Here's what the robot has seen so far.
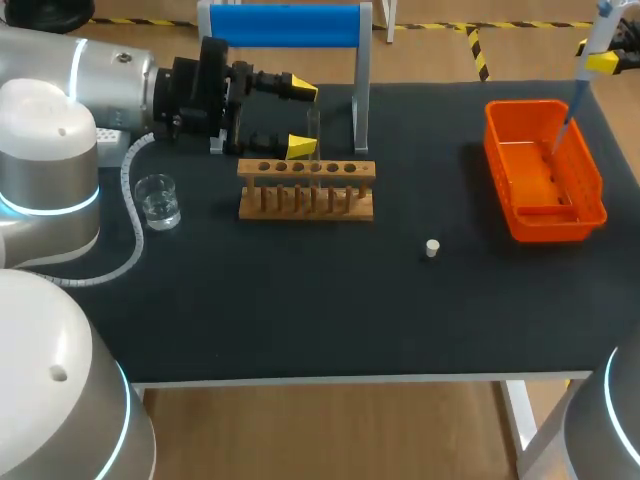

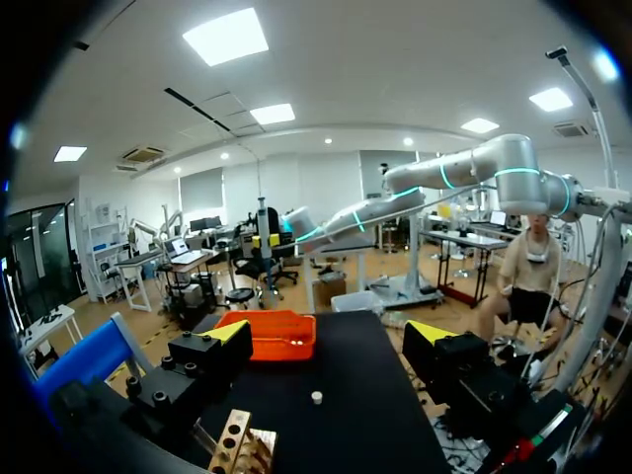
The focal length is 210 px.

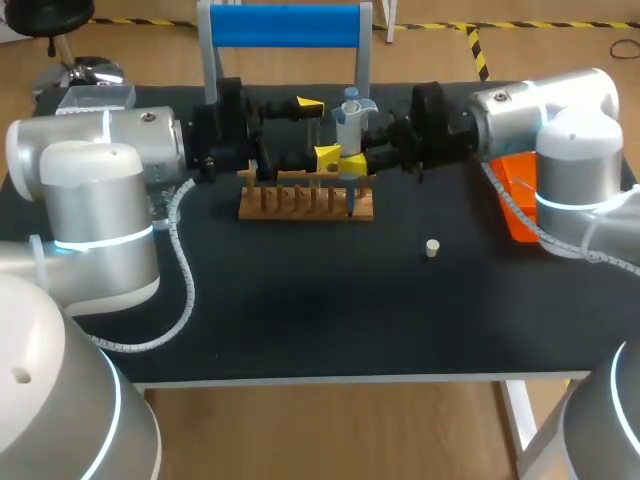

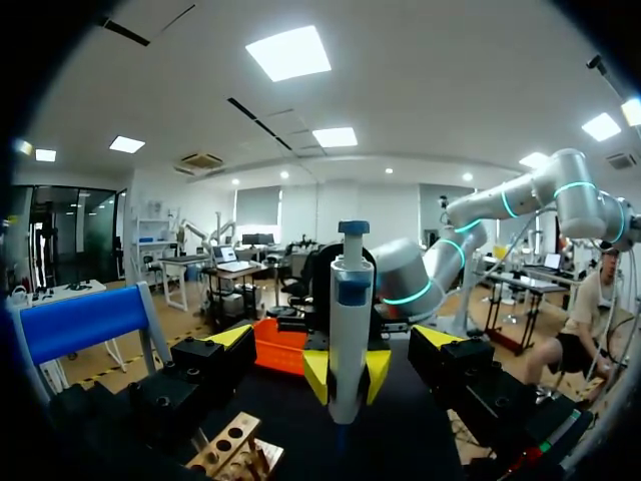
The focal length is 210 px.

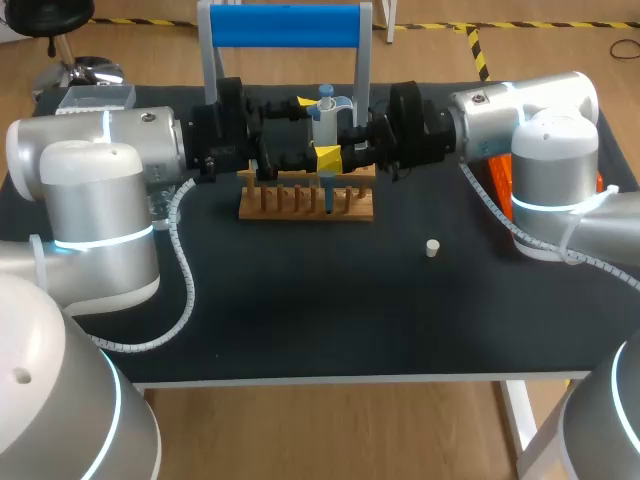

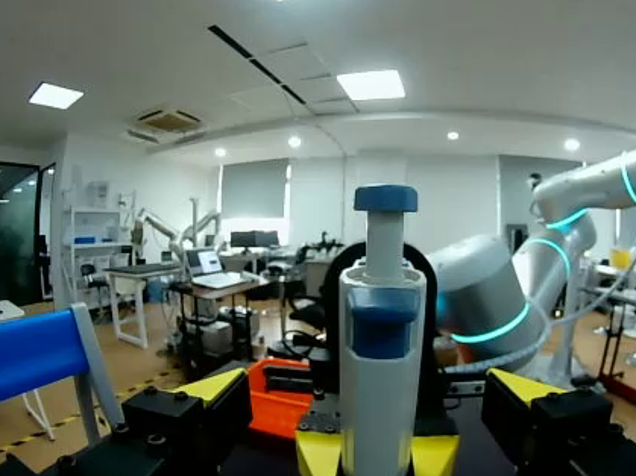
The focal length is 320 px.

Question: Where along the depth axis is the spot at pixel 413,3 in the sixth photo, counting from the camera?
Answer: ~1.64 m

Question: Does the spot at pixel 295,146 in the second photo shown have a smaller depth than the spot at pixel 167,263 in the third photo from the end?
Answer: No

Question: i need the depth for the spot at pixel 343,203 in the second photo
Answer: ~5.29 m

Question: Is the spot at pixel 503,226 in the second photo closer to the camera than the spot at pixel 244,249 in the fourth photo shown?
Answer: Yes

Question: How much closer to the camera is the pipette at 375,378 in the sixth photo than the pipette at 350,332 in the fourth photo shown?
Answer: 0.04 m

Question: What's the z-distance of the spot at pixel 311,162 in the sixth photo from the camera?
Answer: ~5.64 m

